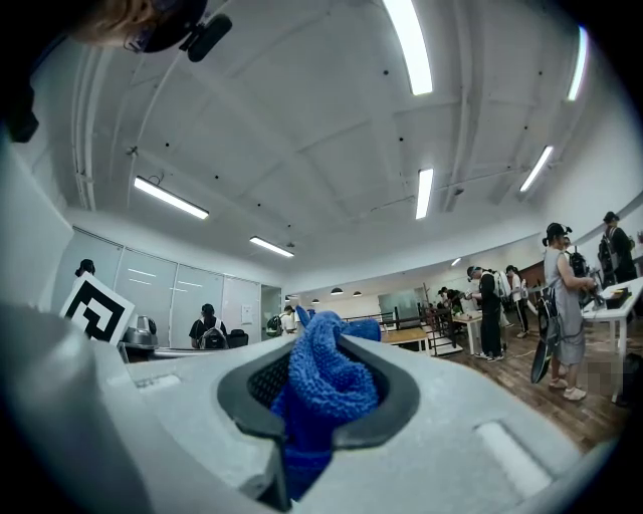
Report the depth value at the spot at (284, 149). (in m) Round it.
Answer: From the lens, the spot at (284, 149) is about 2.02 m away.
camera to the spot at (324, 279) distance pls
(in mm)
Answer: The camera sees the spot at (324, 279) at a depth of 4465 mm.
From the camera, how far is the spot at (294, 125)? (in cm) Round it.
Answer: The spot at (294, 125) appears at a camera distance of 169 cm.
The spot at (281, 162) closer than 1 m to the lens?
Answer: no
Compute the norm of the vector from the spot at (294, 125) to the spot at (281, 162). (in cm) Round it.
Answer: The 3D distance between the spot at (294, 125) and the spot at (281, 162) comes to 66 cm.
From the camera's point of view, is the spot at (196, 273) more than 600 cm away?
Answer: no
